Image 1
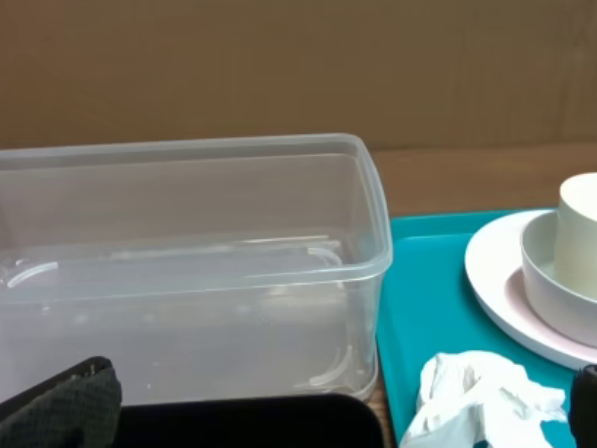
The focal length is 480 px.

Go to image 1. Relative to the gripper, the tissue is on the right.
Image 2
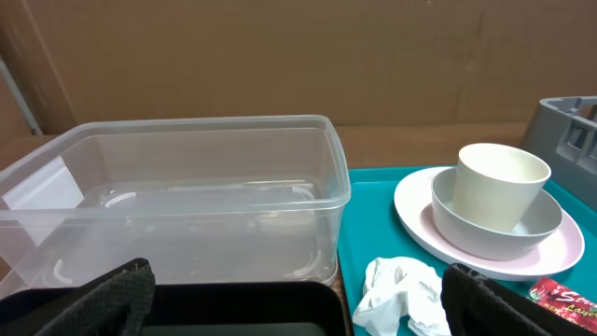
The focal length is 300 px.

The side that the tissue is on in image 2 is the right.
